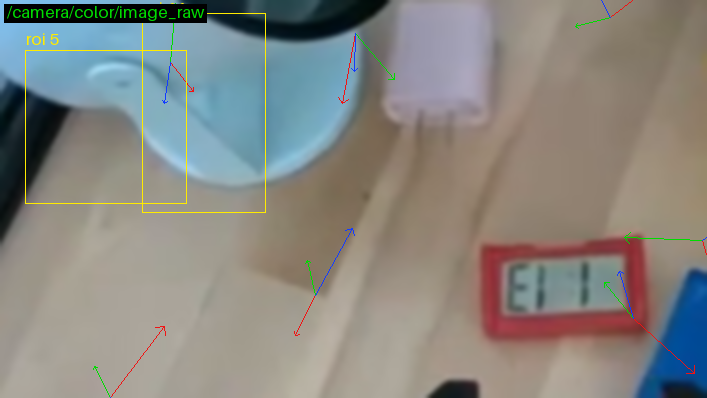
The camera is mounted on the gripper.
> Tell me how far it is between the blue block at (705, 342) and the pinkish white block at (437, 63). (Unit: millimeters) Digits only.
150
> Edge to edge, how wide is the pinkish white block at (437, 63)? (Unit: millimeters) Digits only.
42
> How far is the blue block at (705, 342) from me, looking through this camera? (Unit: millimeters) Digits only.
331
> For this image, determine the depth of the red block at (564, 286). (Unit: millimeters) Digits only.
347
